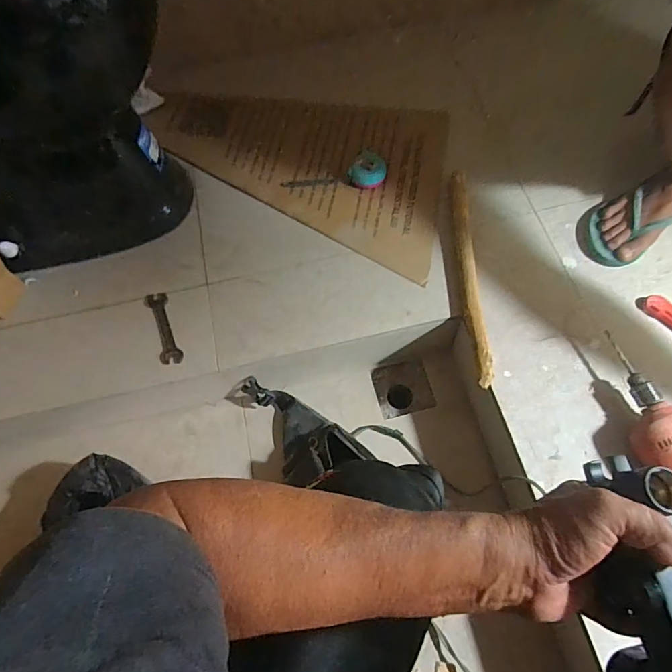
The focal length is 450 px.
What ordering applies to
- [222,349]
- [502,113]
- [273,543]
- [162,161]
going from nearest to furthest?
[273,543], [222,349], [162,161], [502,113]

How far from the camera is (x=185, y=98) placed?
1.039 meters

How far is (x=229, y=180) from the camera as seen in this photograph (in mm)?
914

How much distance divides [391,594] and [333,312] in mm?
528

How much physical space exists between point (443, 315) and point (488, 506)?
0.313 m

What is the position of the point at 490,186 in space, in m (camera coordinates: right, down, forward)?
(0.295, -0.280, 0.873)

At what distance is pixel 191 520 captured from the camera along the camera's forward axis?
0.262m

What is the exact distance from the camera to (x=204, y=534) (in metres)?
0.258

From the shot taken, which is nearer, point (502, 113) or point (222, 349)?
point (222, 349)

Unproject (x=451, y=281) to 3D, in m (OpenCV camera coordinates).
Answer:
(0.195, -0.088, 0.759)

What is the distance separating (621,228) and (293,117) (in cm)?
66.4

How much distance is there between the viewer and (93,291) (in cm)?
81.5

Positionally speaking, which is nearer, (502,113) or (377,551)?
(377,551)

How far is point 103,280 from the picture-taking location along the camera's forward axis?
0.831 metres

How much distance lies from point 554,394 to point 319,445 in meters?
0.368

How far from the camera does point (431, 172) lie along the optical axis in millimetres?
888

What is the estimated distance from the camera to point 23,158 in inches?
29.92

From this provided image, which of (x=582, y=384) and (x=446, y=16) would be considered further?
(x=446, y=16)

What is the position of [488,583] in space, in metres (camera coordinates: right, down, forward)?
(0.096, 0.156, 0.267)

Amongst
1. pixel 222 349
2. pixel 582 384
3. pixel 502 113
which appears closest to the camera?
pixel 582 384

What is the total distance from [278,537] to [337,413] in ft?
1.759

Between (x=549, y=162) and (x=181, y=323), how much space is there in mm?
735

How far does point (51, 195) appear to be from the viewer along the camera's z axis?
802mm
